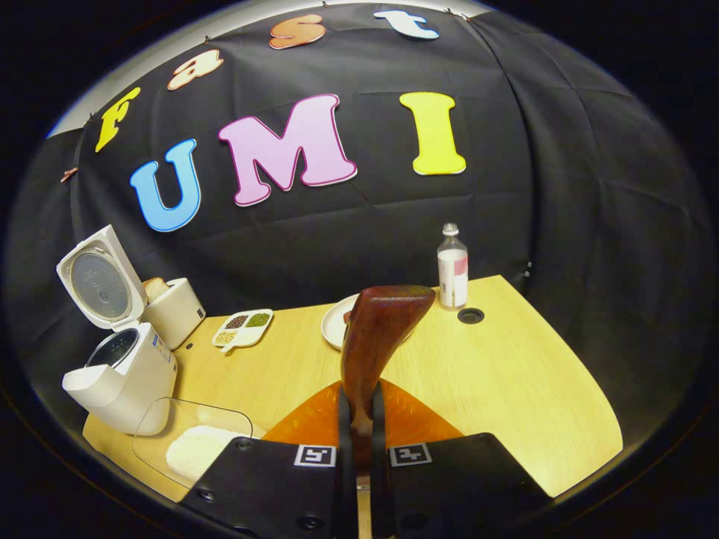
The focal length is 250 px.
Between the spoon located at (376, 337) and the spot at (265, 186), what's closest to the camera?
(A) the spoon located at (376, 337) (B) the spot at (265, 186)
(A) the spoon located at (376, 337)
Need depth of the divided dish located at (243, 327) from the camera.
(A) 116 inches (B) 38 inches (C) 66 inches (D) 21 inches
(D) 21 inches
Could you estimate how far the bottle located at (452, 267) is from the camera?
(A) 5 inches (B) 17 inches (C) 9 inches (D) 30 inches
(B) 17 inches
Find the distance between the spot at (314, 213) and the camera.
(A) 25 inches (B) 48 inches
(A) 25 inches
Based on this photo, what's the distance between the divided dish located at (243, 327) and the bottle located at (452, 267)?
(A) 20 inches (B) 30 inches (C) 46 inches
(A) 20 inches
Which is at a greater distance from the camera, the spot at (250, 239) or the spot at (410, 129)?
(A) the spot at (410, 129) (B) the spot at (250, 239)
(B) the spot at (250, 239)
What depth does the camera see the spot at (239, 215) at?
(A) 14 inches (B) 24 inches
(B) 24 inches
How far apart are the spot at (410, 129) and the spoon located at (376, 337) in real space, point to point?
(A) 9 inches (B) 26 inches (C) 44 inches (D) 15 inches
(B) 26 inches
